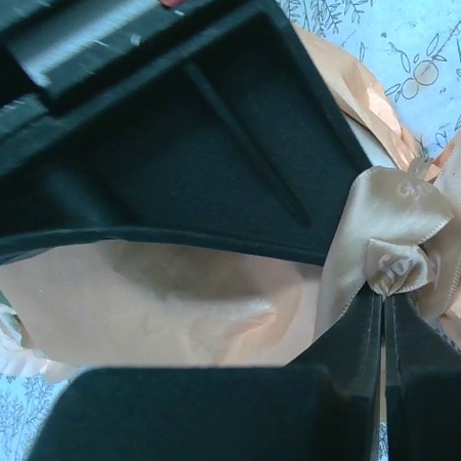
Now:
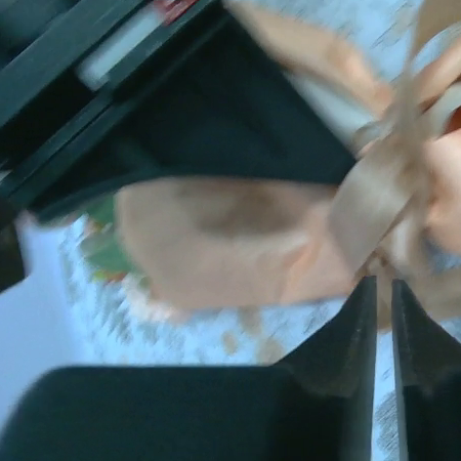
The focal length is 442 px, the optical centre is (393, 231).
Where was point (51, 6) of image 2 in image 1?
out of view
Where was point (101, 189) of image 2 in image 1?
moved
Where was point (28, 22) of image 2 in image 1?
out of view
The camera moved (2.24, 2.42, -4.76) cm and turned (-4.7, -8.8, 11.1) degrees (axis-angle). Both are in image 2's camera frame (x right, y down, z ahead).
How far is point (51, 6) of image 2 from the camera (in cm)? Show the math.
Same point in image 1: out of view, so can't triangulate
Estimated depth ~ 13.2 cm
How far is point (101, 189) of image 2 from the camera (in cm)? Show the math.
Same point in image 1: it moved, so can't triangulate
Estimated depth ~ 15.0 cm
